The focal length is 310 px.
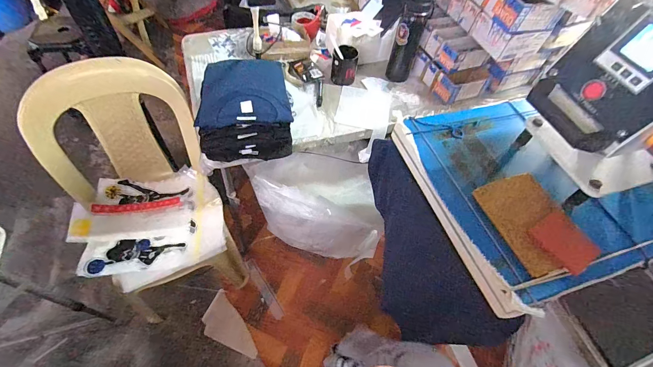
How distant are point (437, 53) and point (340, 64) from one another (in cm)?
31.9

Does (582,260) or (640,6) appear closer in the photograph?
(640,6)

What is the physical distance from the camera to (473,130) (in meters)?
0.692

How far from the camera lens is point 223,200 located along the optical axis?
1.163 metres

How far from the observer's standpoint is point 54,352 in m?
1.229

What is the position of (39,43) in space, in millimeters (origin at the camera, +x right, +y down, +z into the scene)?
(-1567, -765, 1705)

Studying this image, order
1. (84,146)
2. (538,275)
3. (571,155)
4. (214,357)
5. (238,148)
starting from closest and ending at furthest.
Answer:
(538,275) → (571,155) → (238,148) → (214,357) → (84,146)

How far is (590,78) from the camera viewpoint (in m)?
0.447

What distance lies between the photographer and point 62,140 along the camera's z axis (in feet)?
5.621

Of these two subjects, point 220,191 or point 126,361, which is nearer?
point 220,191

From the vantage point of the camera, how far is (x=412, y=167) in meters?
0.662

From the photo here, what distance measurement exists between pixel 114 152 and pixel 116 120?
4.61 inches

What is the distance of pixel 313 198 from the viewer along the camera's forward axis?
104.4 cm

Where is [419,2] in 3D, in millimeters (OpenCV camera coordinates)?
(271, -526, 907)

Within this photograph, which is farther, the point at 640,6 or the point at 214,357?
the point at 214,357

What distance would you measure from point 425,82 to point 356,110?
29.2 centimetres

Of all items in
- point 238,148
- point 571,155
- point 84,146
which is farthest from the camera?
point 84,146

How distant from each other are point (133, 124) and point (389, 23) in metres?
0.931

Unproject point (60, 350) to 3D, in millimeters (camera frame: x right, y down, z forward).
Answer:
(-1059, 665, 1243)

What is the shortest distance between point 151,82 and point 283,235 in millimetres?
699

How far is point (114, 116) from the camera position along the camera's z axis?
1000mm

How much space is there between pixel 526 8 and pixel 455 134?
44.7 cm

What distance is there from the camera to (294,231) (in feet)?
3.927
